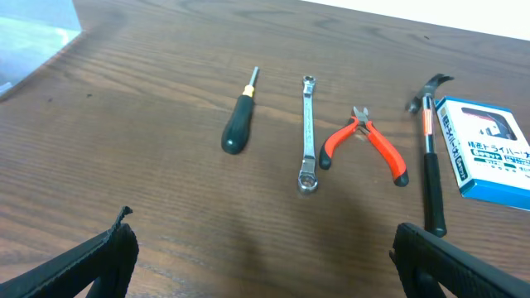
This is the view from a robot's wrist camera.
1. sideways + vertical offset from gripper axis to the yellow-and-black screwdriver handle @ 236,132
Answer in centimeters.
Go 2.6 centimeters left and 2.3 centimeters down.
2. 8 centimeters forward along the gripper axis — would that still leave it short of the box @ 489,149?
yes
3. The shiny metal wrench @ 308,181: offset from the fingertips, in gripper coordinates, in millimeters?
It's 41 millimeters right, 60 millimeters down and 140 millimeters forward in the gripper's frame.
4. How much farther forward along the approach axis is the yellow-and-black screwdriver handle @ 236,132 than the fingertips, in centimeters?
Roughly 17.0 centimeters.
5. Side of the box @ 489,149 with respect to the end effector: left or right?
The box @ 489,149? right.
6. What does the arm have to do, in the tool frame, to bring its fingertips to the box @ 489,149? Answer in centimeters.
Measured from the fingertips in the gripper's own frame, the box @ 489,149 lies 23.0 centimeters right, 4.3 centimeters down and 17.7 centimeters forward.
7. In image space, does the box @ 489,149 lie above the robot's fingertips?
Yes.
